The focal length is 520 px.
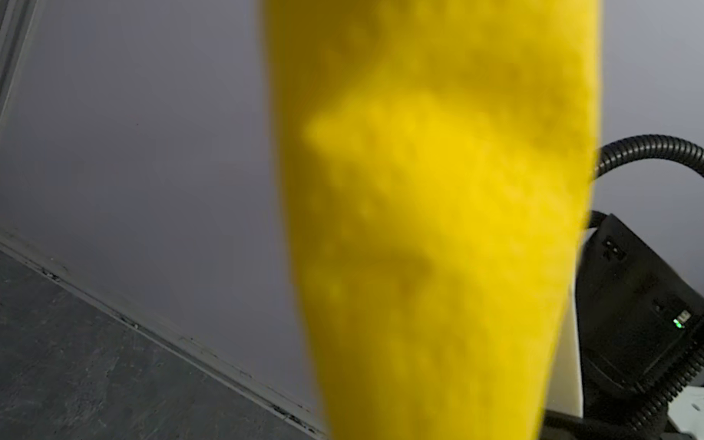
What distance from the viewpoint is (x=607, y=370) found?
230mm

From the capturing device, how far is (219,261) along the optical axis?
2.414 feet

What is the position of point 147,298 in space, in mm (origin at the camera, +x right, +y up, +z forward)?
(-273, -94, 777)

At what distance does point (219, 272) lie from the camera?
0.741 metres

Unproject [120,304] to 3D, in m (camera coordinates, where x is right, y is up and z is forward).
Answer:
(-0.296, -0.097, 0.747)

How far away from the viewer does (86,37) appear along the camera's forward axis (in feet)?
2.227

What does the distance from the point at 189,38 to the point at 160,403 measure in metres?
0.401

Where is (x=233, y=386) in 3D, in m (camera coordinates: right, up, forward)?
(-0.142, -0.191, 0.715)

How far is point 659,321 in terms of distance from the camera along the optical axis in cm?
22.0

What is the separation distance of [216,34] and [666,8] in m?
0.530

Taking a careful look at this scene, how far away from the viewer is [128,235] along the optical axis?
2.474 ft

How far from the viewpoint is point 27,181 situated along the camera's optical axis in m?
0.765

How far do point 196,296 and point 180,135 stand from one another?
209 mm

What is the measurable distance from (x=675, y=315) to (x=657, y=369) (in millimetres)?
25

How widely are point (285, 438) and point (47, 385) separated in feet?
0.866

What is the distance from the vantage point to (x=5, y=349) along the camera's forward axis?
2.054 ft

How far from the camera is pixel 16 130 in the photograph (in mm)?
744
